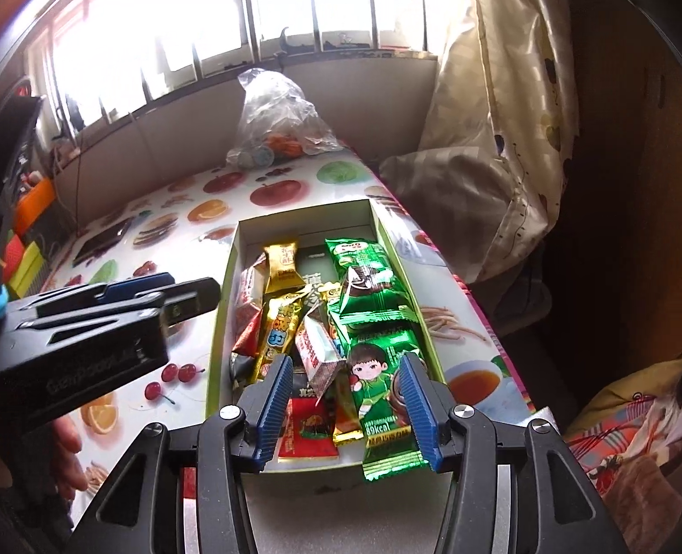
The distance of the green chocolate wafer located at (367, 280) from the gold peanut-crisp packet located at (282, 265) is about 85 millimeters.
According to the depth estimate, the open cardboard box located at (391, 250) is 226 millimeters from the camera.
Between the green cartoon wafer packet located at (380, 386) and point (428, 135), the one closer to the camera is the green cartoon wafer packet located at (380, 386).
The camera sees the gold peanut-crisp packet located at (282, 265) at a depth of 240 millimeters.
